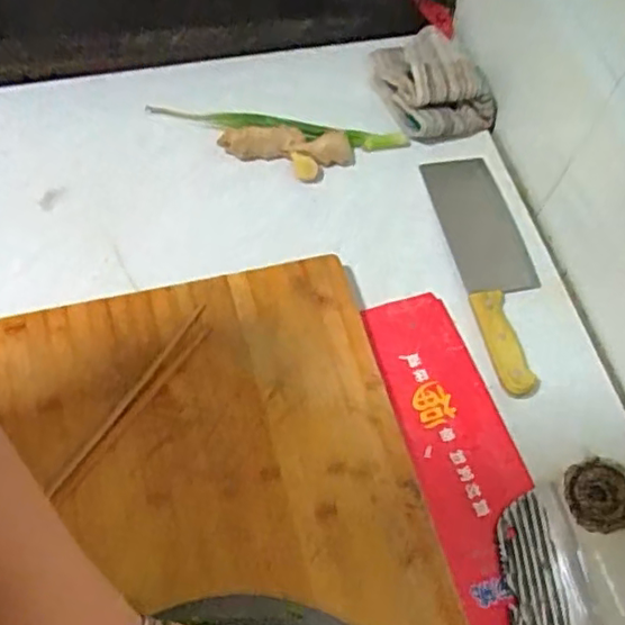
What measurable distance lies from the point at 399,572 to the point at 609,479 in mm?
227

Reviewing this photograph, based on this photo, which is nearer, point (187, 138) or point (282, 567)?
point (282, 567)

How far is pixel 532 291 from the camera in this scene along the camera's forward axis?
711 millimetres

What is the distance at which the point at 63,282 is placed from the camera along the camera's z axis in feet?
2.228

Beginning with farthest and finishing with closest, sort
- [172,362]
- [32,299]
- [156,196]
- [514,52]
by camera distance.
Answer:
1. [514,52]
2. [156,196]
3. [32,299]
4. [172,362]

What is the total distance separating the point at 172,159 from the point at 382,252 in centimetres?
25.6

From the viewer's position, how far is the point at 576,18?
75.5cm

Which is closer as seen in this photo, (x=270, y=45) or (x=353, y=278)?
(x=353, y=278)

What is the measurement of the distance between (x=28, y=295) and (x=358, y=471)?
14.31 inches

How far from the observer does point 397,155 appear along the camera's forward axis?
0.794 m

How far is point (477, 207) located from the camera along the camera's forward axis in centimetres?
76.6

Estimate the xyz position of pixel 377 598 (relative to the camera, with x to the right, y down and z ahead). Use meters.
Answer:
(0.051, 0.226, 0.521)

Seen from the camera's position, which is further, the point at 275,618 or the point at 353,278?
the point at 353,278

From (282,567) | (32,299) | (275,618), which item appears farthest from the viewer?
(32,299)

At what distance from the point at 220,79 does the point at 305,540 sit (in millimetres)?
556

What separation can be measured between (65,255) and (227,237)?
16.2 cm

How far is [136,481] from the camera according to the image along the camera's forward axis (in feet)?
1.825

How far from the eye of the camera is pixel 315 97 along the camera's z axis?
820 mm

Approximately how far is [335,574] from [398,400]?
0.178 m

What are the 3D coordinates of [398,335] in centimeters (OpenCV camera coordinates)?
(8.3, 2.4, 67.0)

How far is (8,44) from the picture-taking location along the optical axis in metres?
0.818

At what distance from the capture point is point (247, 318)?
0.641m

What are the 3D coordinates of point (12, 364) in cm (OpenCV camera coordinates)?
(-26.3, 4.7, 60.0)
